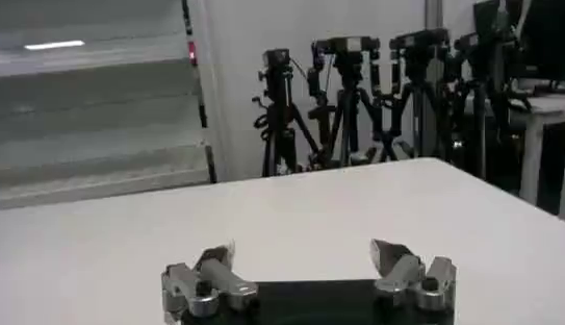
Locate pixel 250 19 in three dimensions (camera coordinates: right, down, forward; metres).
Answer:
(-0.141, -0.629, 1.554)

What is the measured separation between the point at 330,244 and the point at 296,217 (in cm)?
10.1

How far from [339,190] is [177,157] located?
0.818m

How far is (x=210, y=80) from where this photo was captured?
1413 mm

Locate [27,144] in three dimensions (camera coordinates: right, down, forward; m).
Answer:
(-0.966, -0.067, 1.342)

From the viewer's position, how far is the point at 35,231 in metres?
0.566

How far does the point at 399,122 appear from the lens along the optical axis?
1.413 meters

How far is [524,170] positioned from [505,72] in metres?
0.377

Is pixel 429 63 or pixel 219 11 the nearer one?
pixel 429 63

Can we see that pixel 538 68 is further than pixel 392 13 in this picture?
No

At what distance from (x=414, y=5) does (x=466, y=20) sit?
0.290m

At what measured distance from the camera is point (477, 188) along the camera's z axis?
1.728 feet

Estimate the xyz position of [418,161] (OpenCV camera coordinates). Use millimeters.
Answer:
(280, -1, 697)

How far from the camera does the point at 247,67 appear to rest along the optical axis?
157.9cm

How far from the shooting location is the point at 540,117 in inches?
46.75

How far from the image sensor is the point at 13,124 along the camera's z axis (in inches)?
52.09

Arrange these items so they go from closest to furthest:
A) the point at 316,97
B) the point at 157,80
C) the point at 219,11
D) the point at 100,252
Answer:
the point at 100,252
the point at 316,97
the point at 157,80
the point at 219,11

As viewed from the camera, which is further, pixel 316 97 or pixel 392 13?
pixel 392 13

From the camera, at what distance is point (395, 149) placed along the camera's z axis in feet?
4.728

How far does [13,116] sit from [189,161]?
714 mm

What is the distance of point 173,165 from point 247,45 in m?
0.694

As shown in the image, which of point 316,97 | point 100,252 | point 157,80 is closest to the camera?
point 100,252

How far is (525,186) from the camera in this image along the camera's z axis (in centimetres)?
127.9
